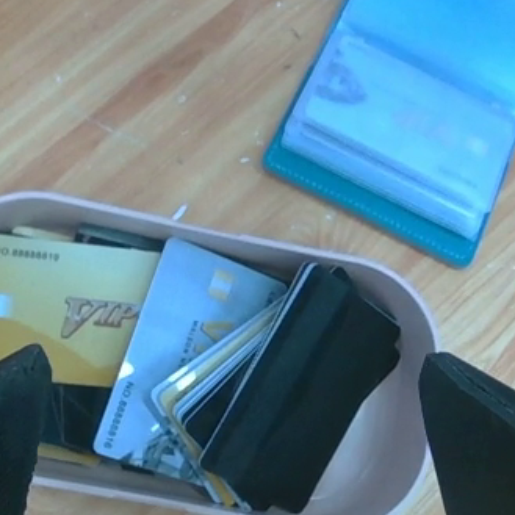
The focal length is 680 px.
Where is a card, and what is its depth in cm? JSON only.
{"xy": [57, 298], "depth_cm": 25.8}
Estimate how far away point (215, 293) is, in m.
0.27
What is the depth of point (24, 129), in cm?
29.9
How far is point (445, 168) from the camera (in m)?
0.29
